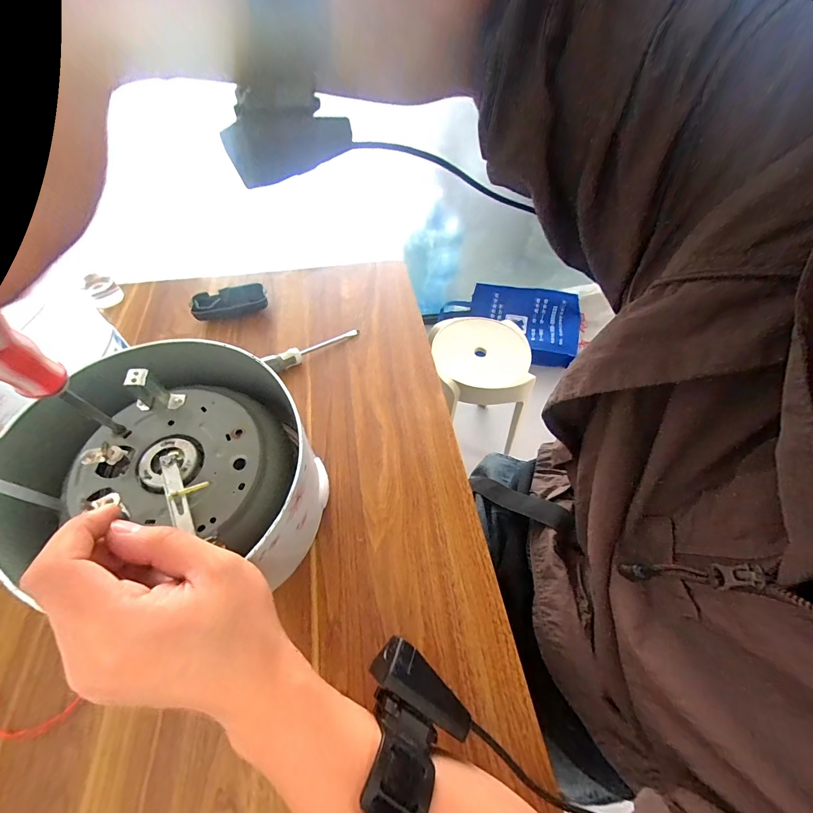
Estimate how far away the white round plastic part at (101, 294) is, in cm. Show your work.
Edge pixels: (90, 273), (114, 307)
Physical span ≈ 6.9 cm
Span in the image = sqrt((114 - 90)^2 + (307 - 273)^2) = 42 px
Focal length ≈ 360 px
Distance = focal length * physical span / span in the image = 360 * 6.9 / 42 = 59.1 cm
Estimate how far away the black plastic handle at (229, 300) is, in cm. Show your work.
Edge pixels: (190, 310), (267, 297)
Physical span ≈ 12.5 cm
Span in the image = sqrt((267 - 190)^2 + (310 - 297)^2) = 78 px
Distance = focal length * physical span / span in the image = 360 * 12.5 / 78 = 57.7 cm
